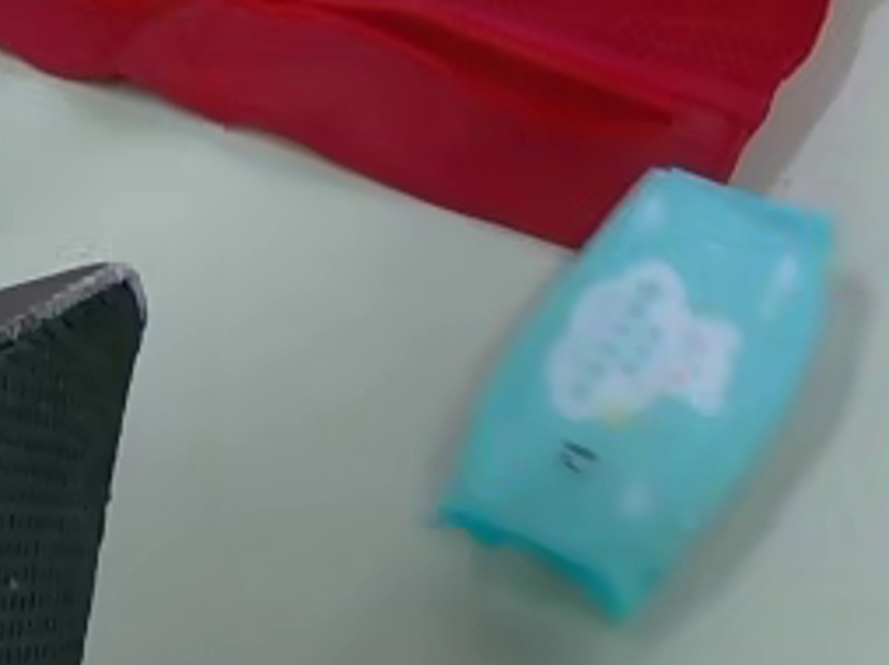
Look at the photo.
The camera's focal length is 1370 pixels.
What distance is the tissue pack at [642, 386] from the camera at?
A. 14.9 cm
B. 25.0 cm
B. 25.0 cm
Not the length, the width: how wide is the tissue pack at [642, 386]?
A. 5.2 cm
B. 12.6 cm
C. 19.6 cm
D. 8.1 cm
A. 5.2 cm
